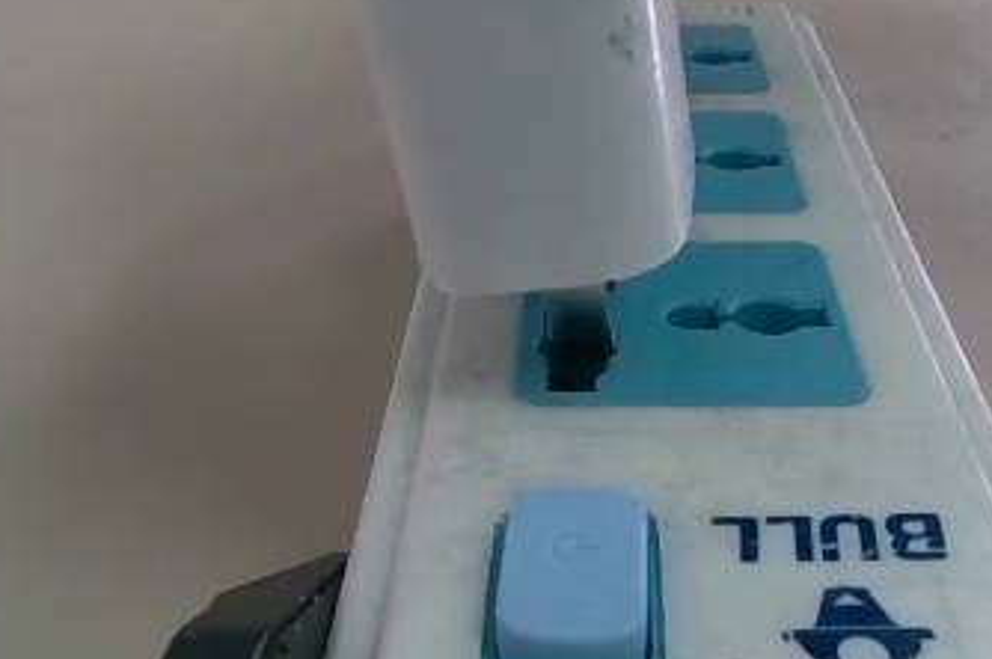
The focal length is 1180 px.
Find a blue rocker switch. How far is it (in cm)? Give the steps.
Position in the image: (571, 598)
Endpoints: (494, 587), (651, 587)
Apparent size = 651 - 494 = 157 px
Real size: about 1.1 cm
Distance = focal length * real size / apparent size = 1180 * 1.1 / 157 = 8.3 cm
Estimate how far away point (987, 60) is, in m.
0.291
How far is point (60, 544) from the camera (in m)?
0.144
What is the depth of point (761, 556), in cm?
9.2
